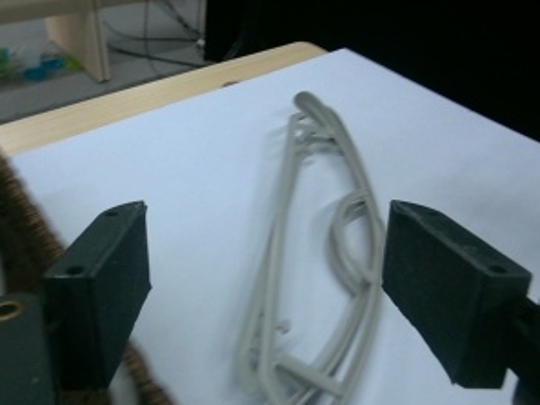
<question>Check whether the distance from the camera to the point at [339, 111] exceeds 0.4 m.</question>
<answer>Yes.</answer>
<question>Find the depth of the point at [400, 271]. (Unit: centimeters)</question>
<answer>About 9.9 cm.</answer>
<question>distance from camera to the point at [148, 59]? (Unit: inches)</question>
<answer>About 78.0 in.</answer>
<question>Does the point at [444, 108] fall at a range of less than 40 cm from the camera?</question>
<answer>No.</answer>
